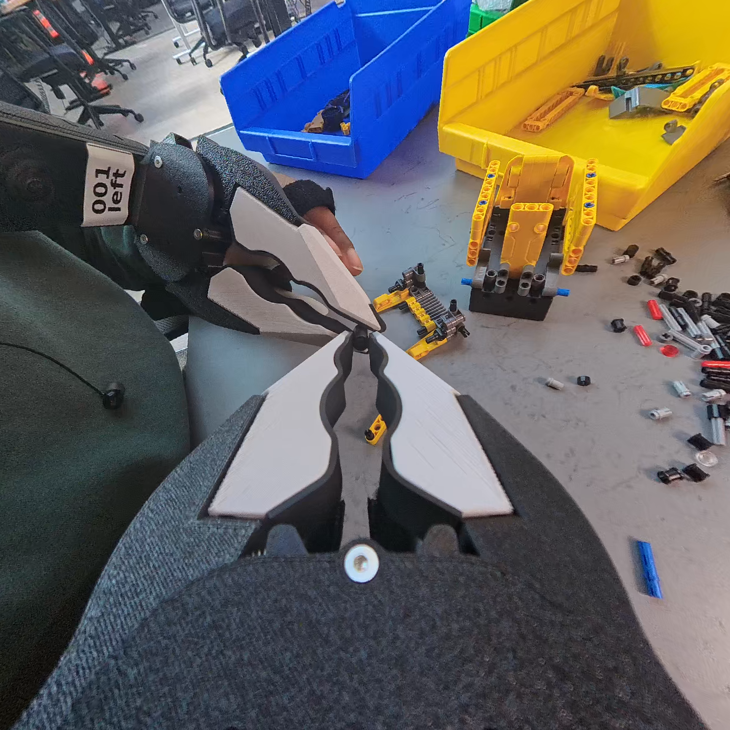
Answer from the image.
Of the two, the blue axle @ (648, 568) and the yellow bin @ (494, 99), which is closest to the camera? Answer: blue axle
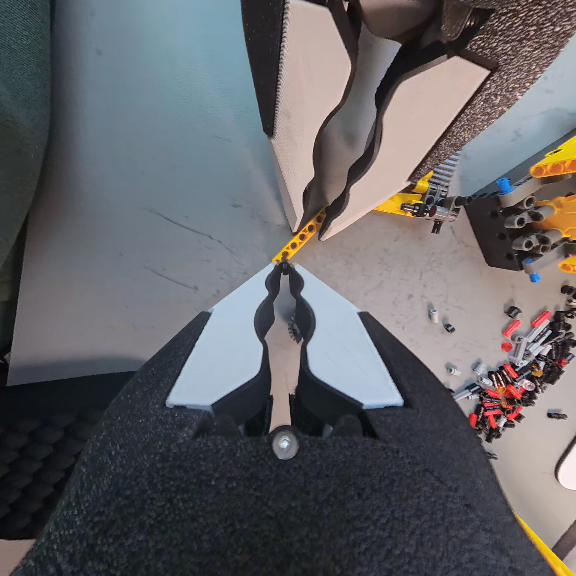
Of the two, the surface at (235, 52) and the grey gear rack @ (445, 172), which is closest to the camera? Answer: surface at (235, 52)
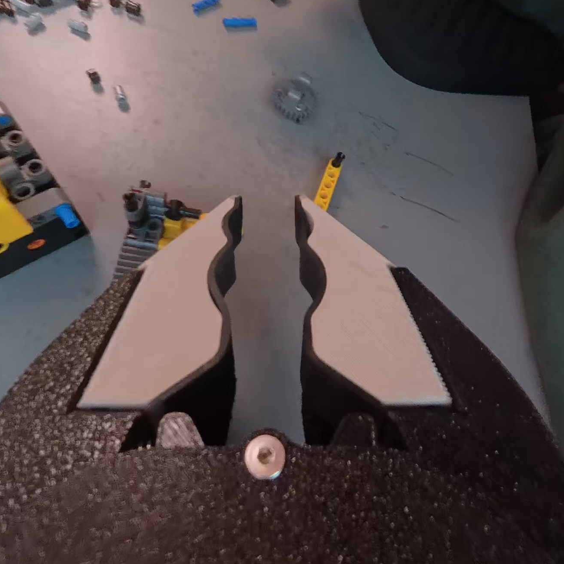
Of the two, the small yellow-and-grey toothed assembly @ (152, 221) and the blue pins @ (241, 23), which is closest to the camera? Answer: small yellow-and-grey toothed assembly
